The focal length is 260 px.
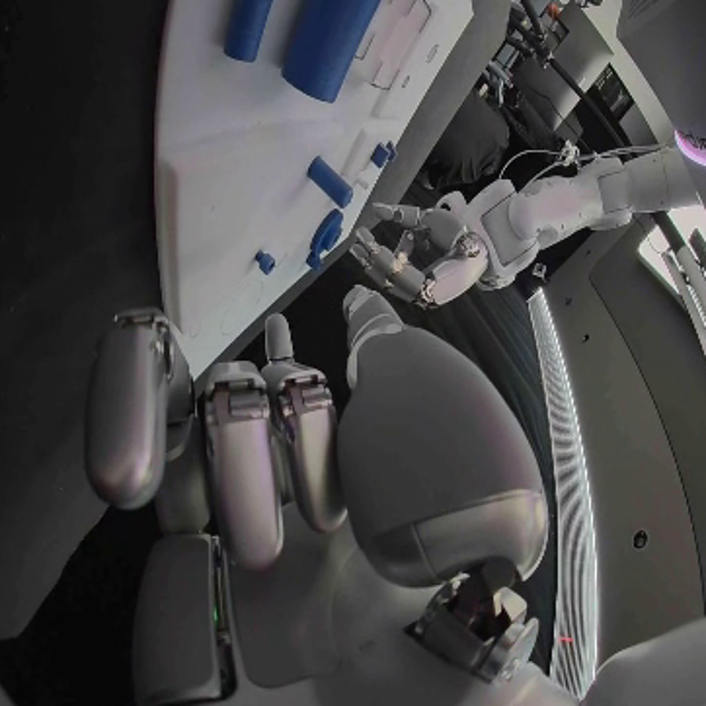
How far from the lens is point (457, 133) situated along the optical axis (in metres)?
1.172

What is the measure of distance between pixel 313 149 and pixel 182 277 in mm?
115

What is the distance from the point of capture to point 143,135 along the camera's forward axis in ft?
0.240

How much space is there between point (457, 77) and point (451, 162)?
1065 mm

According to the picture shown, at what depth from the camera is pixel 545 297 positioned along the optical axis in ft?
10.749

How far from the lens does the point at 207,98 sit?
3.28 inches

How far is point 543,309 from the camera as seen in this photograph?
3088 millimetres

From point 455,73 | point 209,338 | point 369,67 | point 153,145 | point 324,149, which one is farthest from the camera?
point 455,73

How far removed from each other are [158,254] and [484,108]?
1.657m

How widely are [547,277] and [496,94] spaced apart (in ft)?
10.489

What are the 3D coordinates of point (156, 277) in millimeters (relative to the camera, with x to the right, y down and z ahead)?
(-122, -36, 133)

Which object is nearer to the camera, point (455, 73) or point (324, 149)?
point (324, 149)

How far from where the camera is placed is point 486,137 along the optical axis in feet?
3.795

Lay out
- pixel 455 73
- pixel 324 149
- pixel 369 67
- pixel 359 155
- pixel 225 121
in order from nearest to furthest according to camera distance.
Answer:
pixel 225 121 < pixel 369 67 < pixel 324 149 < pixel 359 155 < pixel 455 73

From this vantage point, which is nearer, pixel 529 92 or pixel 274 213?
pixel 274 213

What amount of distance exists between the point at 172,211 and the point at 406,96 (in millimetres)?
290

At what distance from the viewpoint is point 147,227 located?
0.106 metres

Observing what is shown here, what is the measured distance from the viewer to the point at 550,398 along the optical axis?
6.405ft

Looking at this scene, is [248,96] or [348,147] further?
[348,147]

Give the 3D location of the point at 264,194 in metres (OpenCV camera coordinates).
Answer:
(-0.058, -0.083, 0.153)

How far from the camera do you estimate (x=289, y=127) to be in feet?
0.474

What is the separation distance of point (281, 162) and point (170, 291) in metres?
0.096

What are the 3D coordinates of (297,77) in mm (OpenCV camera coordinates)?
(-27, -105, 96)
